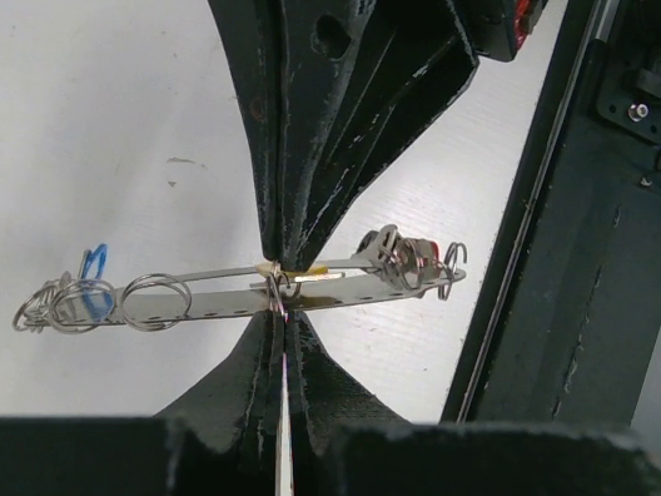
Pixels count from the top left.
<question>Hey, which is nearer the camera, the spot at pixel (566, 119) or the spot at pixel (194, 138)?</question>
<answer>the spot at pixel (194, 138)</answer>
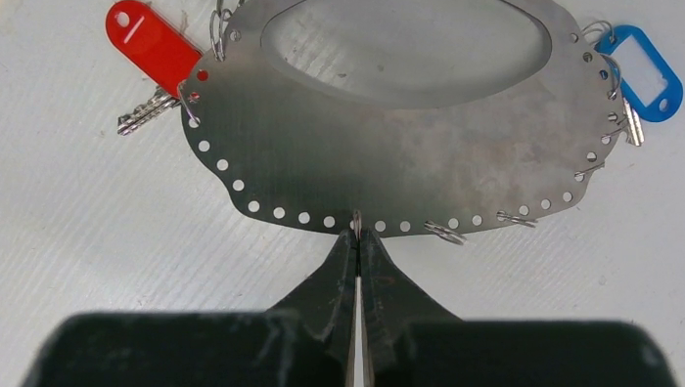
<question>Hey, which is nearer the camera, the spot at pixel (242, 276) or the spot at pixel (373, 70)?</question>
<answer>the spot at pixel (373, 70)</answer>
